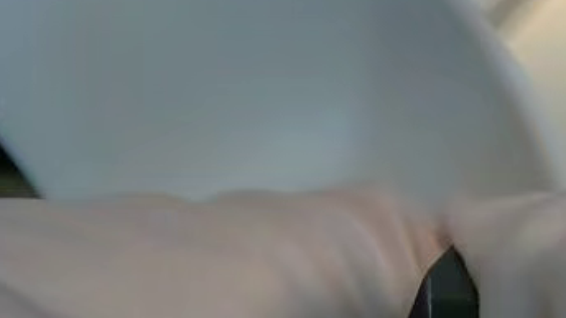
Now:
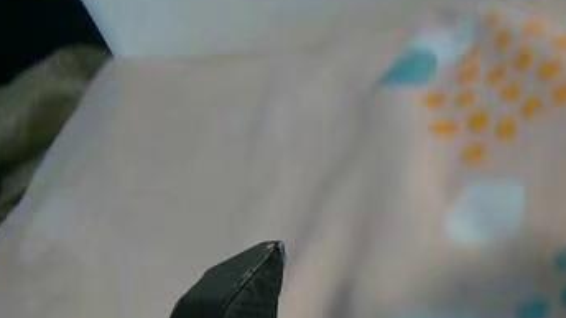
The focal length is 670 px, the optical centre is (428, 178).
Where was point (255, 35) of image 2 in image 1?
[137, 145]
